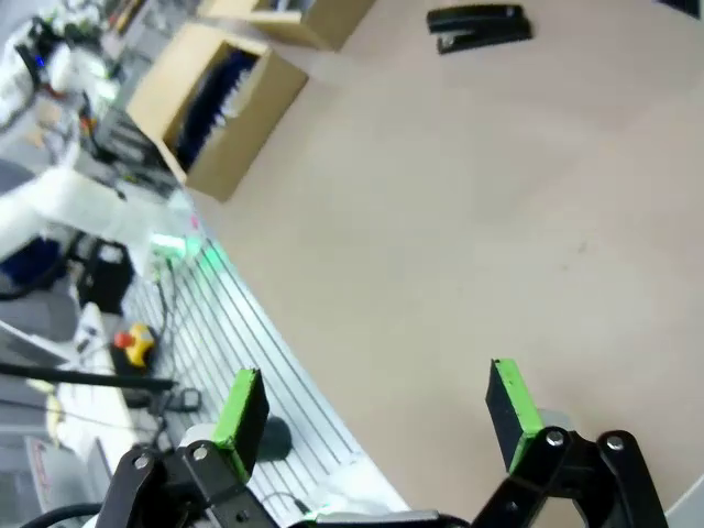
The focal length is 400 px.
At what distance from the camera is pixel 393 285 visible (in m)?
0.410

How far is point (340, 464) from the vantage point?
0.544 meters

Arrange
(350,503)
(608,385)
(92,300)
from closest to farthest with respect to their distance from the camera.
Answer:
(608,385), (350,503), (92,300)

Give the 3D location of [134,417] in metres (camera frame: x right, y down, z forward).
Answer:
(-0.491, 0.328, 0.774)

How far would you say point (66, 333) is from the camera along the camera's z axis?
333.9 centimetres

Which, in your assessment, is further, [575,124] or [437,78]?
[437,78]

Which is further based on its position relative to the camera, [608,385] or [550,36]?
[550,36]

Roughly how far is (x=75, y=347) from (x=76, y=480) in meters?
0.392

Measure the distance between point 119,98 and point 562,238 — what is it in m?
2.273

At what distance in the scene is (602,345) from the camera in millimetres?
281

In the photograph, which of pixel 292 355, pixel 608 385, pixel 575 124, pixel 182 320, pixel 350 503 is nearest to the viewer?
pixel 608 385

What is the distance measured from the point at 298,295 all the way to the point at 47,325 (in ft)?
13.381

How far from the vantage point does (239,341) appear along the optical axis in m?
0.732

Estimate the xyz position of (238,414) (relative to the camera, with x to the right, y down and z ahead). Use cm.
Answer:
(-3.4, 4.2, 11.0)

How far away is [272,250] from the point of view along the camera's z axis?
526 millimetres

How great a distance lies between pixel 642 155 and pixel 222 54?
660mm

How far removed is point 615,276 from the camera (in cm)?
28.5

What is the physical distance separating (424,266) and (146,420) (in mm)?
746

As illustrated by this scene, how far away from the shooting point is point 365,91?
19.34 inches

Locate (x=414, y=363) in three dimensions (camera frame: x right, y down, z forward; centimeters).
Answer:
(5.9, 8.8, 37.7)

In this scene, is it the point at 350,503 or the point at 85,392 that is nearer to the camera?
the point at 350,503

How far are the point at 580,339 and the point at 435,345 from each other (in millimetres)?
135

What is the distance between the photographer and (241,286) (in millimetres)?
762
